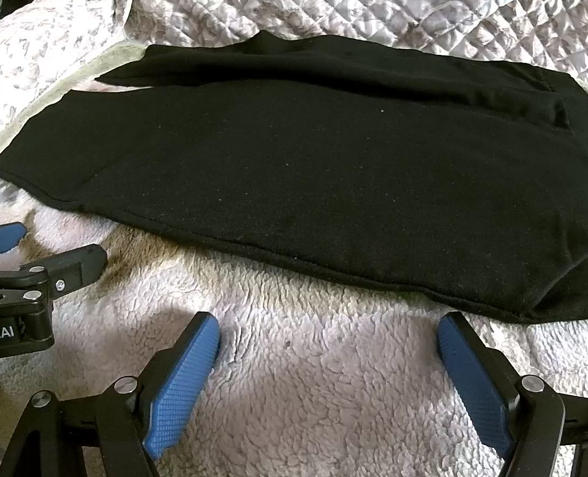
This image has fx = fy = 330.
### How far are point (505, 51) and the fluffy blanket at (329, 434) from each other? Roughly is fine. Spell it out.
four hundred eighty-eight millimetres

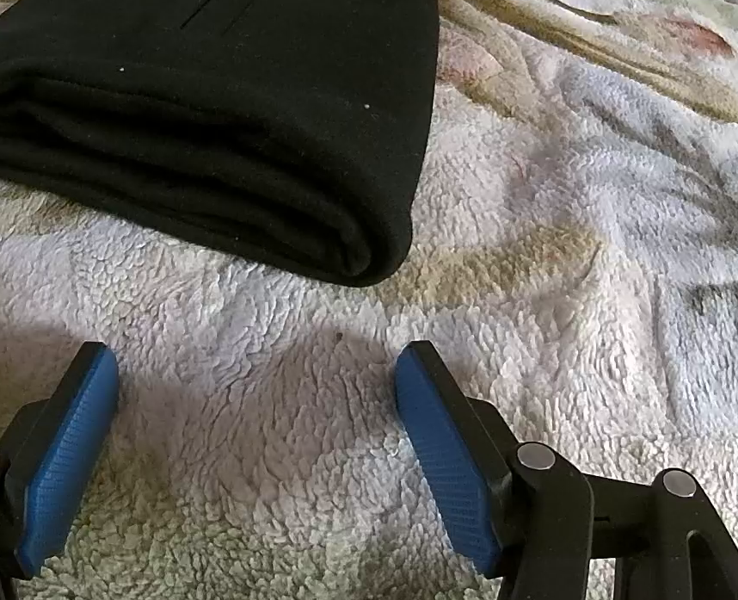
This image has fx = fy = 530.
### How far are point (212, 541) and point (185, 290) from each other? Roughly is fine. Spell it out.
sixty-three millimetres

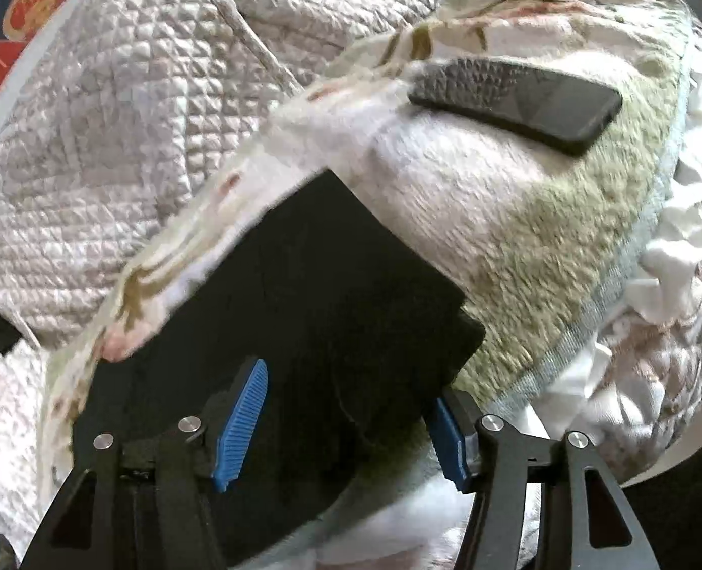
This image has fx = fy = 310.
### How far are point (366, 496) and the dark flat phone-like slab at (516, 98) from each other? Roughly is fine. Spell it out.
two hundred twenty-five millimetres

